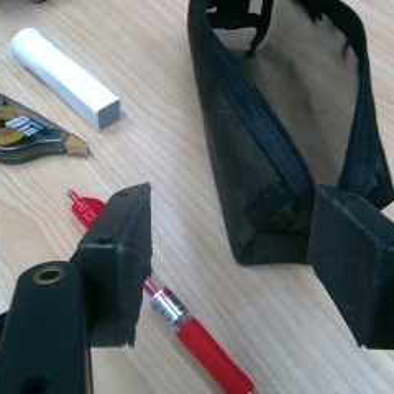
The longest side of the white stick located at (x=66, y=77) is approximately 0.09 m.
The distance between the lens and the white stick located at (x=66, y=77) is 0.23 m.
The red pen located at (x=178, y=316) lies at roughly 0.16 m from the camera.
